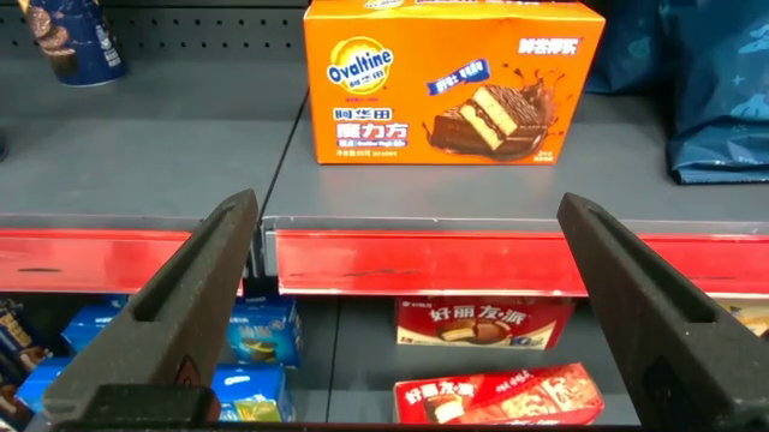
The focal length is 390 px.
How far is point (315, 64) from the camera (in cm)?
24.1
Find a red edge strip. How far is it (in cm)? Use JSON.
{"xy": [362, 263], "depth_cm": 25.1}
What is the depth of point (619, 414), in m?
0.560
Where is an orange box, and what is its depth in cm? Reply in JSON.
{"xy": [447, 77], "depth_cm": 25.5}
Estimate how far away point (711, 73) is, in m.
0.288
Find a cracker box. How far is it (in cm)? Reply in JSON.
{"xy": [458, 322], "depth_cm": 61.0}
